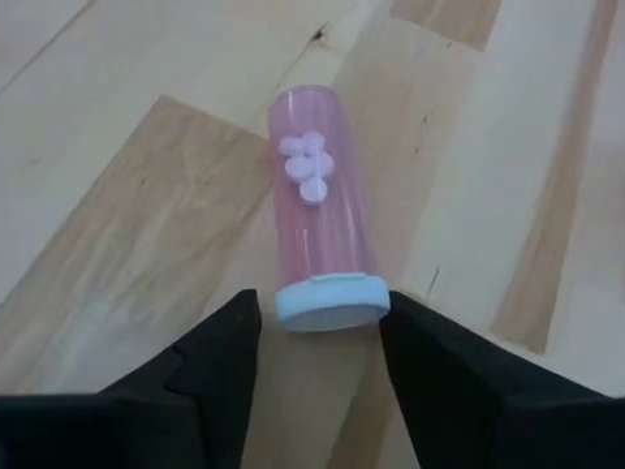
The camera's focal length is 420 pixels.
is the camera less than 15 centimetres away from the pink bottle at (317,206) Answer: Yep
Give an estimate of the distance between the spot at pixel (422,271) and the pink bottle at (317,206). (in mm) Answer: Approx. 36 millimetres
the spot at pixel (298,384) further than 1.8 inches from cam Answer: Yep
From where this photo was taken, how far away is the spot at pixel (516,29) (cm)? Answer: Approx. 15.5 centimetres
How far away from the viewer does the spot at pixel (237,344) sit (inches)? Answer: Approx. 3.0 inches
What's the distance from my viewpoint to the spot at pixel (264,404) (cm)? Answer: Approx. 10.1 centimetres
